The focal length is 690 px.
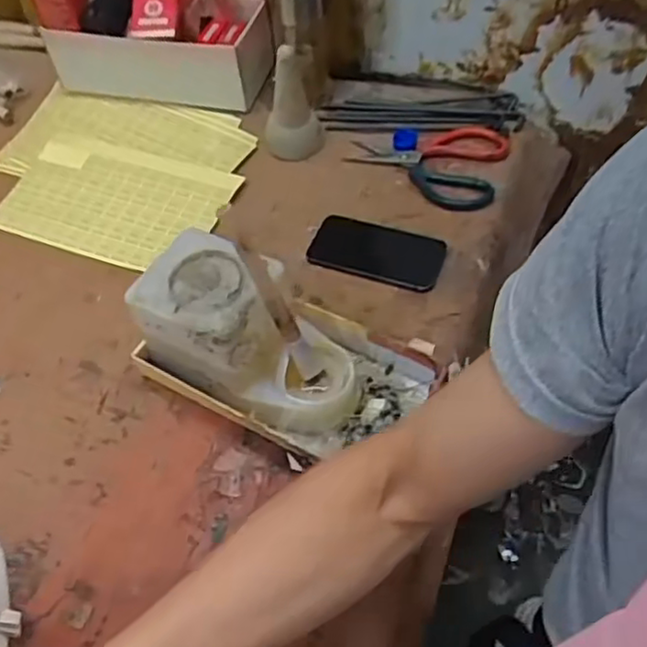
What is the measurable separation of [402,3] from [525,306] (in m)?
0.669

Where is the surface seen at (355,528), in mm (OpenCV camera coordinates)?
(20, 129, 431)

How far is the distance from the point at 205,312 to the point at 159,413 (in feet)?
0.461

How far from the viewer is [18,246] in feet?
2.682

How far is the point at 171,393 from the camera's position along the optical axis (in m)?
0.677

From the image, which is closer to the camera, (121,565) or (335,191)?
(121,565)

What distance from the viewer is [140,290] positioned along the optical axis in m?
0.601

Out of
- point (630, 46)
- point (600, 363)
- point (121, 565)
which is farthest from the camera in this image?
point (630, 46)

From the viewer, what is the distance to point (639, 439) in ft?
1.009

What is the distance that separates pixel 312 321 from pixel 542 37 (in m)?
0.501

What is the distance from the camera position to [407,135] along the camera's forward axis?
89.5 centimetres

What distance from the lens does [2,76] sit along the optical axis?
0.989 metres

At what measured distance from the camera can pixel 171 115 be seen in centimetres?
93.7

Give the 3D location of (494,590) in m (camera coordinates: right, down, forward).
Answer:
(0.310, 0.485, 1.244)

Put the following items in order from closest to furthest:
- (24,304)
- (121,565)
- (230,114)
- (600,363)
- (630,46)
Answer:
(600,363) < (121,565) < (24,304) < (630,46) < (230,114)

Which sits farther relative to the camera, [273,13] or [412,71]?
[412,71]

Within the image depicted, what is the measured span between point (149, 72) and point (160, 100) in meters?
0.047

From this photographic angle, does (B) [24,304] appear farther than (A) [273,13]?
No

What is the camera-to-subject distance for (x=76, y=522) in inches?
23.70

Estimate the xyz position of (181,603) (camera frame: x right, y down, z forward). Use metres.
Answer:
(-0.086, 0.170, 0.415)

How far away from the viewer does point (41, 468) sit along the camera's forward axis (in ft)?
2.098

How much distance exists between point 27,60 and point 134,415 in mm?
639

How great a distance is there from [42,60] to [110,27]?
18.0cm
